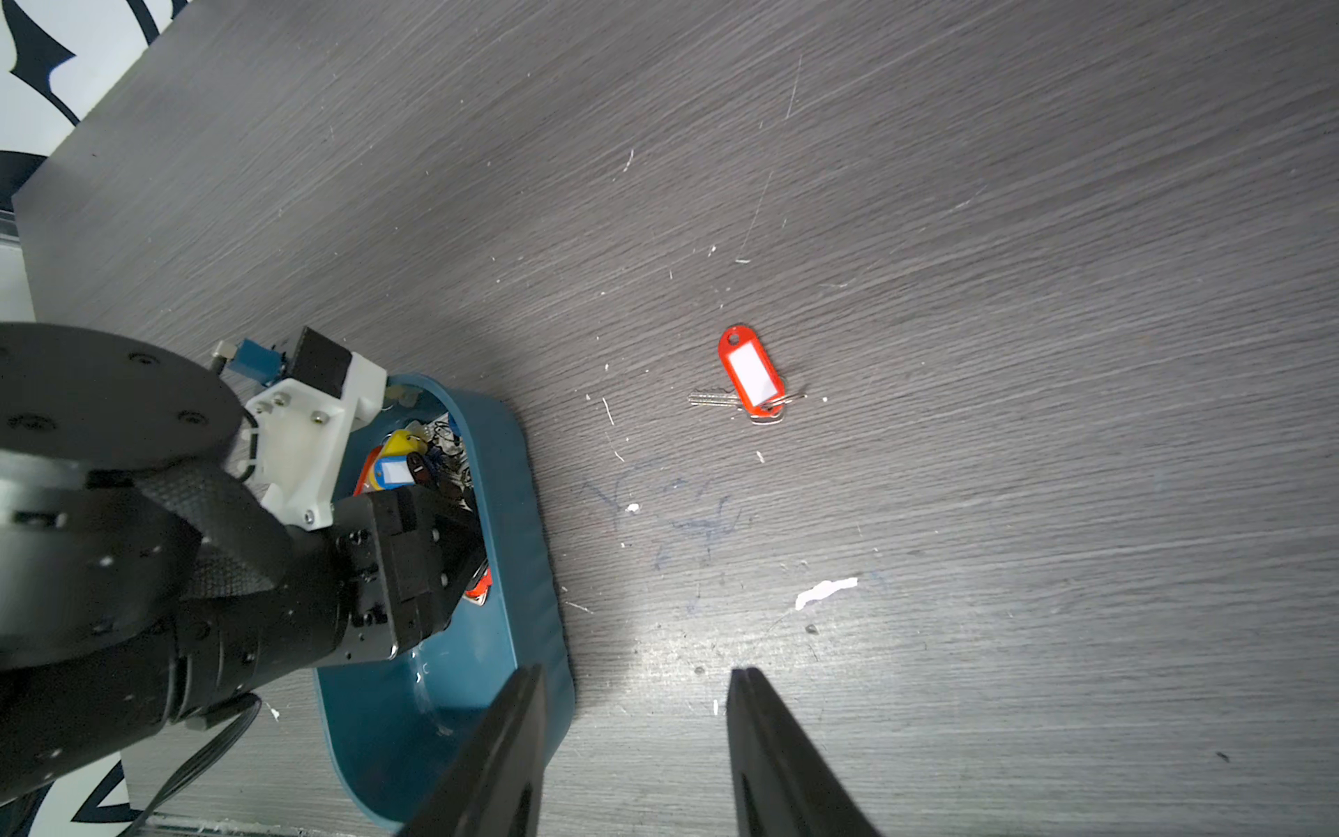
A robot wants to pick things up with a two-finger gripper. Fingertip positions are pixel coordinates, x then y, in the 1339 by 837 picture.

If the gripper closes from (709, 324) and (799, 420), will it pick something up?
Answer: No

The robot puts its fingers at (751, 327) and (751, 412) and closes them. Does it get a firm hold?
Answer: No

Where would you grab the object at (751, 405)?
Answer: [[715, 390], [788, 344]]

